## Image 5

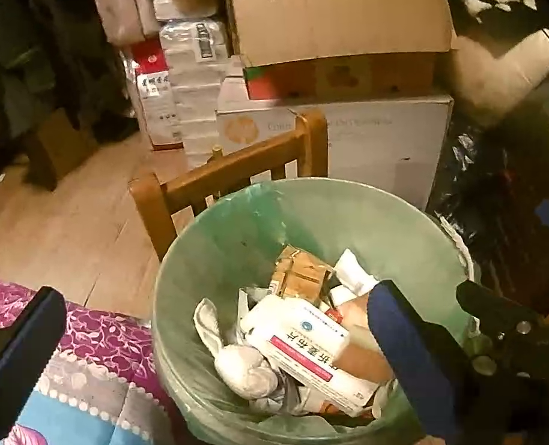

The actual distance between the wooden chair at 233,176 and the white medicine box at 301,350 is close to 8.7 inches.
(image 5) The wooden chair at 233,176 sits 16.7 inches from the camera.
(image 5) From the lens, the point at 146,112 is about 49.4 inches away.
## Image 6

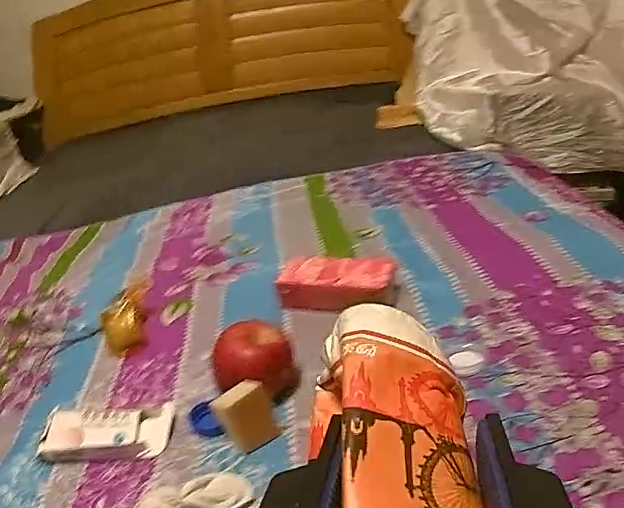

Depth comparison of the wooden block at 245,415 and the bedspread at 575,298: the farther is the bedspread.
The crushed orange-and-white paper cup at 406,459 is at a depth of 3.7 inches.
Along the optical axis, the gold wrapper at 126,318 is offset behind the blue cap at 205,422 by 5.3 inches.
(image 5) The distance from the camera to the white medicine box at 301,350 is 11.5 inches.
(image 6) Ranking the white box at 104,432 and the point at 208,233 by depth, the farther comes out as the point at 208,233.
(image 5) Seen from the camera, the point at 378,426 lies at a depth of 7.7 inches.
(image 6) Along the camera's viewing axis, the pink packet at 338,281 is 21.1 inches out.
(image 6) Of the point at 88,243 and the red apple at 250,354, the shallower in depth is the red apple at 250,354.
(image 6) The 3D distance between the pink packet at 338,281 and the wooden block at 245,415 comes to 8.2 inches.
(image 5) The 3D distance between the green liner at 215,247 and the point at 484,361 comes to 11.2 inches.
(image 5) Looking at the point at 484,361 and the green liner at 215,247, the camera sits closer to the point at 484,361.
